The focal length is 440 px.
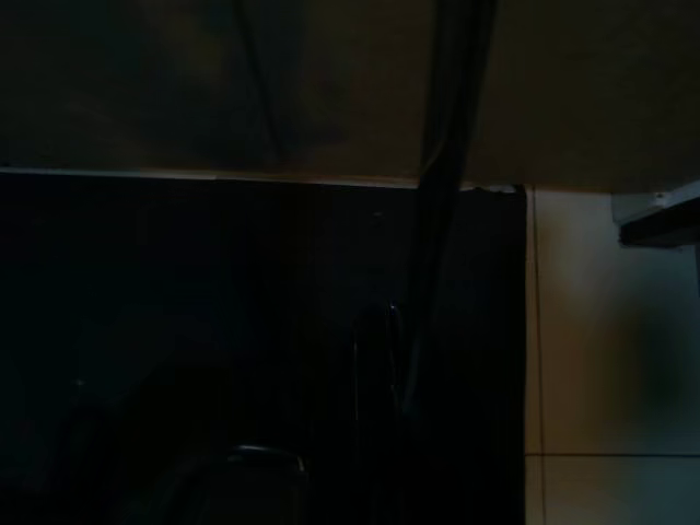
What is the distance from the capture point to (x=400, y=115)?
1.368 feet

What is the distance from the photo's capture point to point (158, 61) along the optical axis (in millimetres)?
340

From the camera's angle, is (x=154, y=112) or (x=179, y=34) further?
(x=154, y=112)

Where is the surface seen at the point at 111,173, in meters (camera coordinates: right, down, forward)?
(-0.352, -0.122, 0.636)

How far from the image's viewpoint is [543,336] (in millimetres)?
649

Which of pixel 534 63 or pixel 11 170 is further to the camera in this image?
pixel 11 170

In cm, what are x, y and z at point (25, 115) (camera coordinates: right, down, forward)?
(-33.3, -14.4, 44.4)

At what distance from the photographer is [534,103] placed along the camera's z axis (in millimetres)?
382

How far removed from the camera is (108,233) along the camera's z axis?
2.142 ft

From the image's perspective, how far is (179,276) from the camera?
64.4 centimetres

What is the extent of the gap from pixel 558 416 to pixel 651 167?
0.361 m

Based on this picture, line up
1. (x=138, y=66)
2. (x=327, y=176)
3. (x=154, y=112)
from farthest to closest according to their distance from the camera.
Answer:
(x=327, y=176), (x=154, y=112), (x=138, y=66)

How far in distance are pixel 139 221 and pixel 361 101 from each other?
0.430 m

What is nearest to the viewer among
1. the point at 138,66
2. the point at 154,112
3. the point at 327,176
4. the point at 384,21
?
the point at 384,21

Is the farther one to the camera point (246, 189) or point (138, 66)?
point (246, 189)

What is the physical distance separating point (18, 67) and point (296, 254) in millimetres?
385

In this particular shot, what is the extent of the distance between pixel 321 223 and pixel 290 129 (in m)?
0.218

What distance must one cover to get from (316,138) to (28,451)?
0.581 m

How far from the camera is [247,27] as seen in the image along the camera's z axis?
30.2 centimetres

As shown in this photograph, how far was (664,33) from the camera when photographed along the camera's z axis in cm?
29.0

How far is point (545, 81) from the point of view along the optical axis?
34.8 cm

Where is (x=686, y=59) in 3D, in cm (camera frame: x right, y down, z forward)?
(24.4, -14.3, 31.6)

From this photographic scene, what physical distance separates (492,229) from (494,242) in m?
0.022
